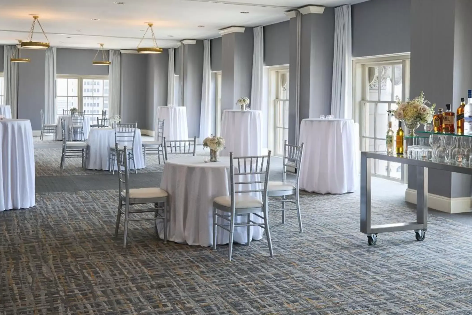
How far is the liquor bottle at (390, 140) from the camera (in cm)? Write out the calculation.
Endpoints: (390, 121), (389, 155)
Actual size ≈ 34.3 cm
Apparent size = sqrt((390 - 389)^2 + (155 - 121)^2) = 34 px
Focal length ≈ 550 px
Depth = focal length * actual size / apparent size = 550 * 34.3 / 34 = 554.9 cm
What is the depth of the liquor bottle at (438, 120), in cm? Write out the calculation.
Endpoints: (438, 108), (438, 133)
Actual size ≈ 23.2 cm
Apparent size = 133 - 108 = 25 px
Depth = focal length * actual size / apparent size = 550 * 23.2 / 25 = 510.4 cm
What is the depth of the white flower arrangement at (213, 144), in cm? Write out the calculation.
Endpoints: (202, 143), (224, 143)
Actual size ≈ 22.5 cm
Apparent size = 224 - 202 = 22 px
Depth = focal length * actual size / apparent size = 550 * 22.5 / 22 = 562.5 cm
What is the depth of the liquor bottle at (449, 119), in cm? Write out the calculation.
Endpoints: (448, 103), (448, 133)
Actual size ≈ 27.3 cm
Apparent size = 133 - 103 = 30 px
Depth = focal length * actual size / apparent size = 550 * 27.3 / 30 = 500.5 cm
